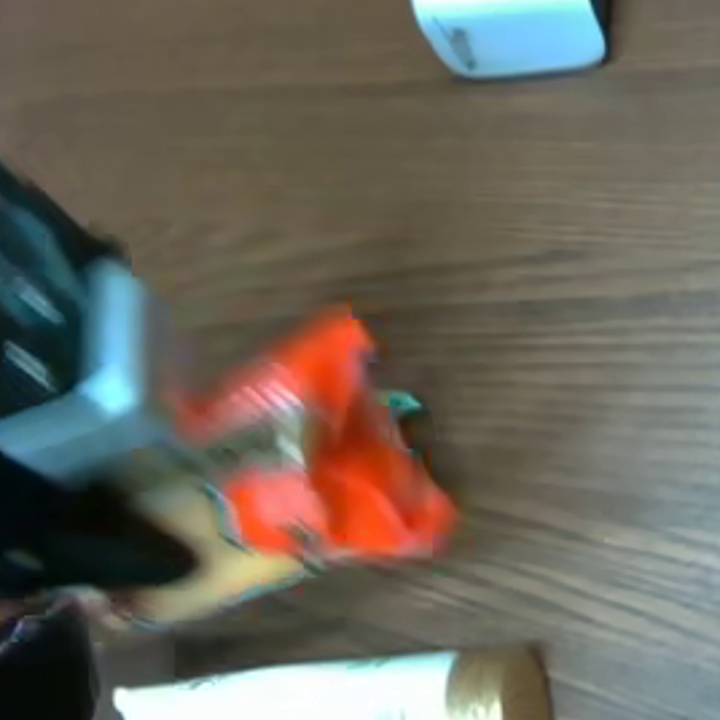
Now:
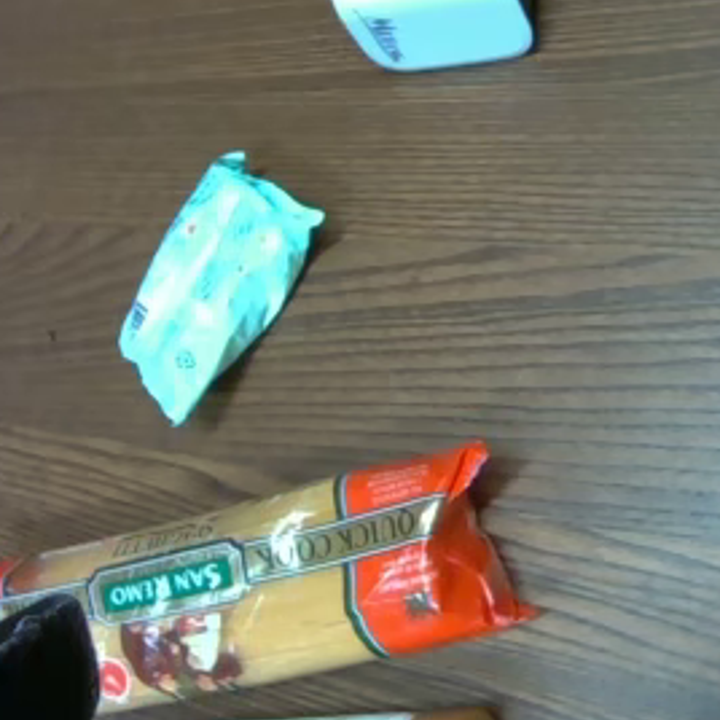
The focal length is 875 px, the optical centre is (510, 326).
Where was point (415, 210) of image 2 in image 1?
[486, 213]
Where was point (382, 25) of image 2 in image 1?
[460, 34]
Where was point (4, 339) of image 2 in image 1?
hidden
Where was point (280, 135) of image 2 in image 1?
[359, 139]
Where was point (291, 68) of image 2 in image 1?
[370, 76]
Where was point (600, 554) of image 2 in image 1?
[659, 549]
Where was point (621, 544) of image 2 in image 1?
[681, 539]
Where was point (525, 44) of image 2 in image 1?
[598, 55]
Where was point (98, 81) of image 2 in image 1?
[184, 86]
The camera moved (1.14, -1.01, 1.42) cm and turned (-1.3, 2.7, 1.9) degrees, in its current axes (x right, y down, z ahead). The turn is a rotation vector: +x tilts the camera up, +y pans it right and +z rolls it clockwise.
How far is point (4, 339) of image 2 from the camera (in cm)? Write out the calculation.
Same point in image 1: hidden, so can't triangulate
Estimated depth ≈ 51.2 cm
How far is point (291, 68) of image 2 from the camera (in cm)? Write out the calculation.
Same point in image 1: (370, 76)
Lens distortion: small
With the camera's turn undone = (370, 76) rotated by (1.3, -2.7, -1.9) degrees = (318, 58)
Parallax in x = 318 - 291 = 27 px
Pixels from centre = 318 - 510 = -192 px
Depth = (focal length · move right - pixels from centre · move ahead) / parallax = (875 · 1.14 - (-192) · 1.42) / 27 = (997.5 - (-272.64)) / 27 = 1270.14 / 27 = 47.0 cm
